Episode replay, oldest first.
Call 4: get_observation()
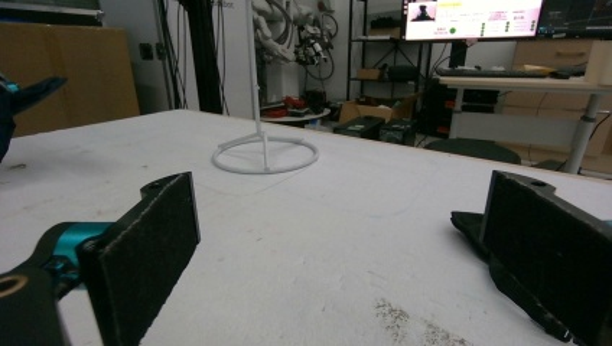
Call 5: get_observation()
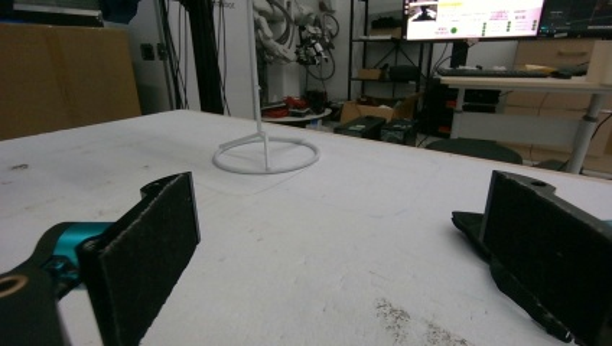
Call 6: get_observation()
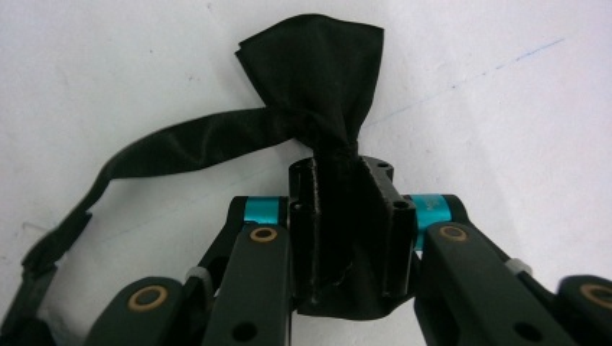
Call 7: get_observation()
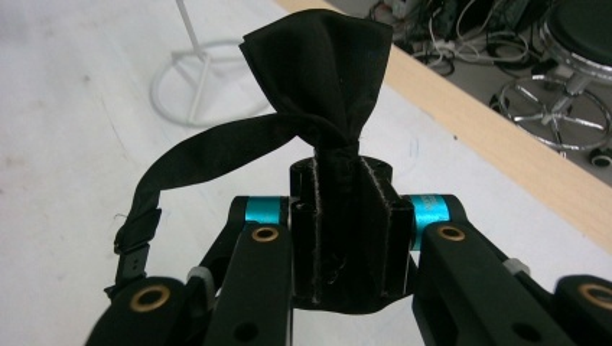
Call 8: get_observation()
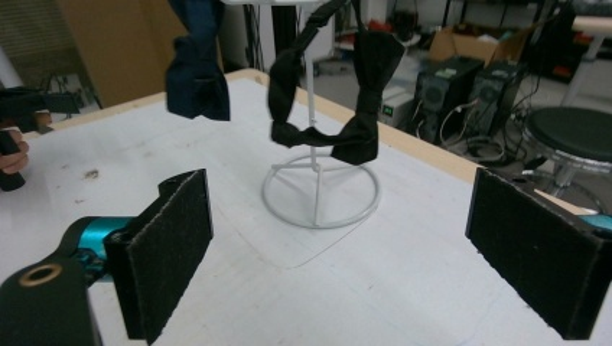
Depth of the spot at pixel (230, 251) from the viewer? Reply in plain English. In camera coordinates, the spot at pixel (230, 251) has a depth of 30 cm.
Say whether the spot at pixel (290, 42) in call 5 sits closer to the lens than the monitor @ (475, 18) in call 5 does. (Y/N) N
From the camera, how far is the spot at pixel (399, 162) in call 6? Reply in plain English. From the lens, the spot at pixel (399, 162) in call 6 is about 12 cm away.
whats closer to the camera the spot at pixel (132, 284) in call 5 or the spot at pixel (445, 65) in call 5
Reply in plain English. Looking at the spot at pixel (132, 284) in call 5 and the spot at pixel (445, 65) in call 5, what sits nearer the lens is the spot at pixel (132, 284) in call 5.
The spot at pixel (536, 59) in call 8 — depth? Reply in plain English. The camera sees the spot at pixel (536, 59) in call 8 at a depth of 231 cm.
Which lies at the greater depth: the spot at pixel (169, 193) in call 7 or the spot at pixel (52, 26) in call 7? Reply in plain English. Of the spot at pixel (169, 193) in call 7 and the spot at pixel (52, 26) in call 7, the one farther from the camera is the spot at pixel (52, 26) in call 7.
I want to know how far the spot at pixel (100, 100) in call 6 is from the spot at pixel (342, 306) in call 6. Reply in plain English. The actual distance between the spot at pixel (100, 100) in call 6 and the spot at pixel (342, 306) in call 6 is close to 10 cm.
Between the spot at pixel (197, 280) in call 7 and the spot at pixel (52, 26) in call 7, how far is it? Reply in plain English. The actual distance between the spot at pixel (52, 26) in call 7 and the spot at pixel (197, 280) in call 7 is close to 51 cm.
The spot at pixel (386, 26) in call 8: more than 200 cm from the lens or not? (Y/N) Y
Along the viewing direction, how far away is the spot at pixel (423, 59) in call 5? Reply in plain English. The spot at pixel (423, 59) in call 5 sits 293 cm from the camera.
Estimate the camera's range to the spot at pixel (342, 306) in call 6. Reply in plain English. The depth of the spot at pixel (342, 306) in call 6 is 9 cm.
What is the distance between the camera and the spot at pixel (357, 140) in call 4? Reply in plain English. From the lens, the spot at pixel (357, 140) in call 4 is about 47 cm away.
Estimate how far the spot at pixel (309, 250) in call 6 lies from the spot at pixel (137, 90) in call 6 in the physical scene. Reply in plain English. A straight line from the spot at pixel (137, 90) in call 6 to the spot at pixel (309, 250) in call 6 would be 8 cm long.
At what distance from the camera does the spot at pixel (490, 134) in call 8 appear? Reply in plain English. In camera coordinates, the spot at pixel (490, 134) in call 8 has a depth of 160 cm.
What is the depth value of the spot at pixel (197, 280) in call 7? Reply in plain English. The scene depth at the spot at pixel (197, 280) in call 7 is 6 cm.
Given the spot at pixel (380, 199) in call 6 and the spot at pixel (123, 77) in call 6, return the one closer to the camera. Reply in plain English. Between the spot at pixel (380, 199) in call 6 and the spot at pixel (123, 77) in call 6, the lens is nearest to the spot at pixel (380, 199) in call 6.
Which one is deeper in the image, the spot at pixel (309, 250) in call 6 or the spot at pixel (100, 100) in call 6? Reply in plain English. Of the spot at pixel (100, 100) in call 6 and the spot at pixel (309, 250) in call 6, the camera is farther from the spot at pixel (100, 100) in call 6.
